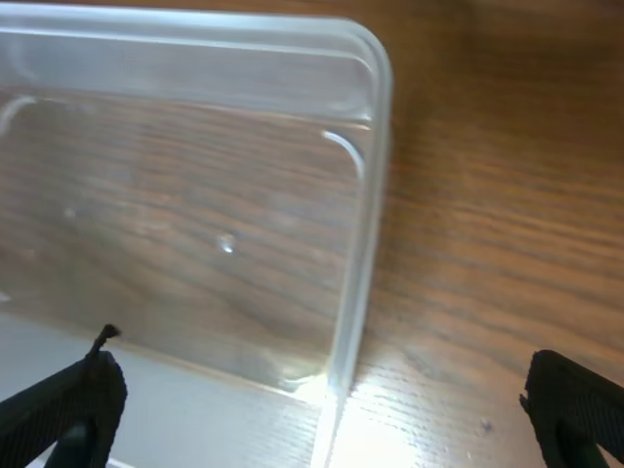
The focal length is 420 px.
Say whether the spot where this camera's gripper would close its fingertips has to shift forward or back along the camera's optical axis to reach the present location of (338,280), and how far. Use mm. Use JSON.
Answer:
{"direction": "forward", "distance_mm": 139}

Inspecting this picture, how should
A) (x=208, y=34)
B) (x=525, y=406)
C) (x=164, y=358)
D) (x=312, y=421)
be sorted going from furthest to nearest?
(x=164, y=358)
(x=312, y=421)
(x=525, y=406)
(x=208, y=34)

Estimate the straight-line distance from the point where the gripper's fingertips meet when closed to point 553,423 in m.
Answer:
0.048

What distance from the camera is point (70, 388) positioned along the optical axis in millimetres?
79

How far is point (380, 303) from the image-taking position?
0.745 ft

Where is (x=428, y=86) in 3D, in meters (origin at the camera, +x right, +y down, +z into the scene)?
(0.061, -0.077, 0.217)

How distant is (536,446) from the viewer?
8.07 inches

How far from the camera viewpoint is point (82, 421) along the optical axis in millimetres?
83

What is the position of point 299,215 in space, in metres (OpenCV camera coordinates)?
(-0.007, -0.011, 0.240)

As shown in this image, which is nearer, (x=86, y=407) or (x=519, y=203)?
(x=86, y=407)

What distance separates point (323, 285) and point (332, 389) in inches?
2.28

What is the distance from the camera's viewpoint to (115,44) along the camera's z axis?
6.95 inches

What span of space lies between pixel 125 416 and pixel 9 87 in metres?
0.246

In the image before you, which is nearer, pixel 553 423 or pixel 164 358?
pixel 553 423

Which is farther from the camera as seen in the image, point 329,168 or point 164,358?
point 164,358

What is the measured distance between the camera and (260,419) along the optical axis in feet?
0.820

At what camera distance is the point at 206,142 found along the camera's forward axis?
10.14 inches

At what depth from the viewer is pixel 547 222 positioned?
20.2cm

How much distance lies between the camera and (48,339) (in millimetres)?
298

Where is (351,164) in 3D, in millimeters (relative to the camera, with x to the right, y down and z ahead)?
(22, -38, 230)

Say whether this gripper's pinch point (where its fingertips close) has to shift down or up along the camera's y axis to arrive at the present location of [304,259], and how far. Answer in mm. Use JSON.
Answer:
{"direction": "up", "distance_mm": 20}

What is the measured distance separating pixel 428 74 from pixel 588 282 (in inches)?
5.09

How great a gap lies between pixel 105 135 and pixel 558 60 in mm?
268

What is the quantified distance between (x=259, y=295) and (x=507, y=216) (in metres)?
0.142

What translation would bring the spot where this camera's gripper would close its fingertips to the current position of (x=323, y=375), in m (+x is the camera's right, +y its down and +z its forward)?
(0.005, 0.045, 0.143)

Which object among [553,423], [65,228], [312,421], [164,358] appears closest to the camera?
[553,423]

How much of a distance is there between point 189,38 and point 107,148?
0.516 feet
